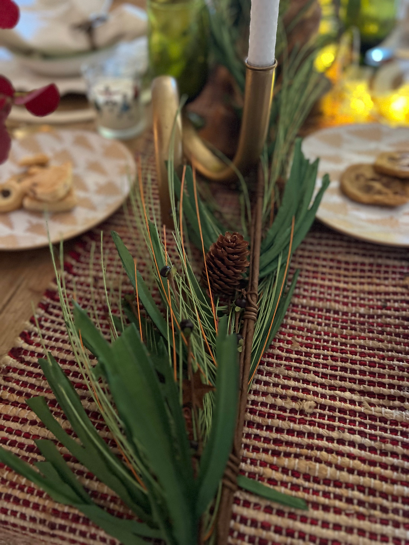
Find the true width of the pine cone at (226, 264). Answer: 2.9 centimetres.
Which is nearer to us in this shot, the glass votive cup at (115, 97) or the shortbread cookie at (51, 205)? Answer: The shortbread cookie.
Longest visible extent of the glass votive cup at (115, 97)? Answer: 8.6 centimetres.
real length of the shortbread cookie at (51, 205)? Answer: 4.9 centimetres.
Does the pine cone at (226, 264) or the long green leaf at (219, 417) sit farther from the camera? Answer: The pine cone.
